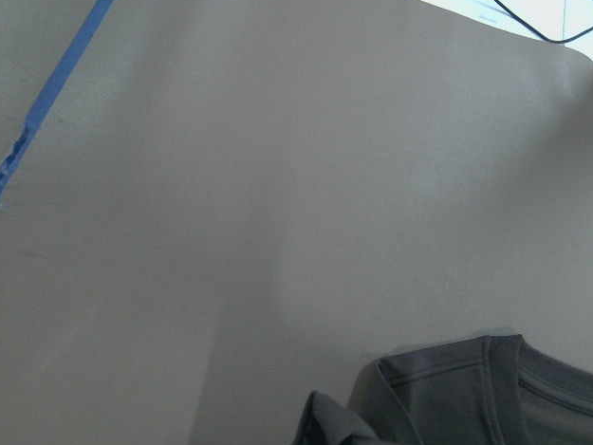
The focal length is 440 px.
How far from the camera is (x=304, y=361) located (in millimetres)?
241

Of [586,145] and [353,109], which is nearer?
[353,109]

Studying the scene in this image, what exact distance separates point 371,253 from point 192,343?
116 mm

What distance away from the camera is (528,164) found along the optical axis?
0.310 meters

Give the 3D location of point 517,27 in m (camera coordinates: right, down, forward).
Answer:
(0.252, -0.222, 0.501)

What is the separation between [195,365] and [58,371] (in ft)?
0.220

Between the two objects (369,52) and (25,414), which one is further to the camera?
(369,52)

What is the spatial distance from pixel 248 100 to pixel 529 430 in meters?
0.260

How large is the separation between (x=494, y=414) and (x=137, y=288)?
21.0cm

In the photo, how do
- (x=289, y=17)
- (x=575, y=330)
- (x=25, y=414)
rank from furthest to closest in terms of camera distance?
(x=289, y=17)
(x=575, y=330)
(x=25, y=414)

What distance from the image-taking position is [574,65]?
0.347 metres

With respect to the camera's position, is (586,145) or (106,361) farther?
(586,145)

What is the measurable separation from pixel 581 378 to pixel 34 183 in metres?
0.339

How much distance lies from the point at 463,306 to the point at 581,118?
185mm

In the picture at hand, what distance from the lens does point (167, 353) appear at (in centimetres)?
23.1

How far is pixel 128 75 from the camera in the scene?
281 millimetres

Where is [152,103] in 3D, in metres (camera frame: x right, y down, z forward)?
(-0.090, -0.074, 0.277)

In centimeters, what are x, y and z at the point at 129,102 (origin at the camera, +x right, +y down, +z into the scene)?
(-10.4, -7.4, 27.5)

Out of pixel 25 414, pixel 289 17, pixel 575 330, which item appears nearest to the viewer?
pixel 25 414

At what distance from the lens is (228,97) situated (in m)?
0.288

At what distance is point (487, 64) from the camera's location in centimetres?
33.4

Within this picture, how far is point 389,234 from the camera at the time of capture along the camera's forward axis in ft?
0.900

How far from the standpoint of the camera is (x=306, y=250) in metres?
0.262
